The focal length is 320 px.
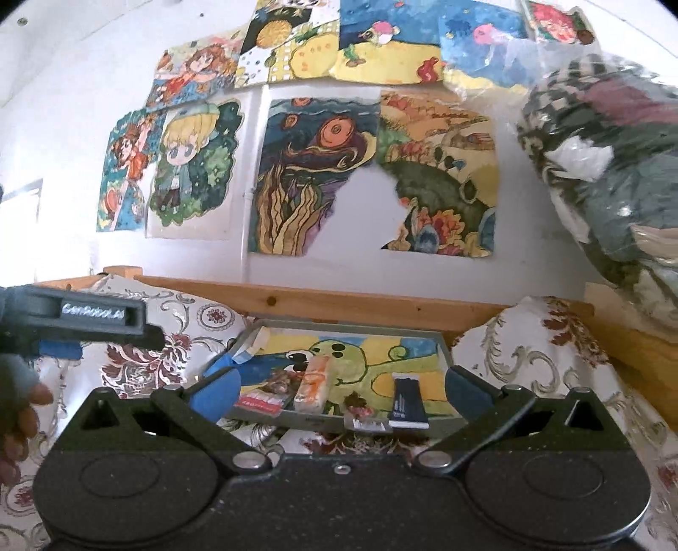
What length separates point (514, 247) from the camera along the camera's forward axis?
0.602 meters

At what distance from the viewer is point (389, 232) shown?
0.636 meters

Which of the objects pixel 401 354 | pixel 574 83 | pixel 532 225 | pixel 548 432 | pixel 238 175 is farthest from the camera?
pixel 238 175

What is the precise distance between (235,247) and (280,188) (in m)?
0.163

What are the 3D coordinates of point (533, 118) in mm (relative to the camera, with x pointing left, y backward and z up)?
(-292, -366, 266)

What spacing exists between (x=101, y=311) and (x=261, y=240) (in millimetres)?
560

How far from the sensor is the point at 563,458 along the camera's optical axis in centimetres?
4.7

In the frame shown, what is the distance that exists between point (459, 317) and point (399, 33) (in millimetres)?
681

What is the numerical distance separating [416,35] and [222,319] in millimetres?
777

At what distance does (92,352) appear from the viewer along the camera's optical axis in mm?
358

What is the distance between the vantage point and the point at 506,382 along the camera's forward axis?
0.377m

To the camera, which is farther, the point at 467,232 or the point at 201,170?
the point at 201,170

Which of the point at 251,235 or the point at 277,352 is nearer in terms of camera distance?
the point at 277,352

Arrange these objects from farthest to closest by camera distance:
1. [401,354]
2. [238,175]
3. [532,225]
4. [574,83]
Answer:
1. [238,175]
2. [532,225]
3. [401,354]
4. [574,83]

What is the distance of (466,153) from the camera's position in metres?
0.592

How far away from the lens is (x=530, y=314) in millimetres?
425

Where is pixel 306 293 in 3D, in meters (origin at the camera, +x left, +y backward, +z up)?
(0.070, -0.602, -0.003)

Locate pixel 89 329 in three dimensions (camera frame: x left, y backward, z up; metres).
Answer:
(0.122, -0.116, -0.018)

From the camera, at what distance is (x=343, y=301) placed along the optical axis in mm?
594

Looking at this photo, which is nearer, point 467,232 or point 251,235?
point 467,232

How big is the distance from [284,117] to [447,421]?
674mm

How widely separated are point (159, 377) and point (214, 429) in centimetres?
42.1

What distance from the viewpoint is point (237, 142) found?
0.653 m
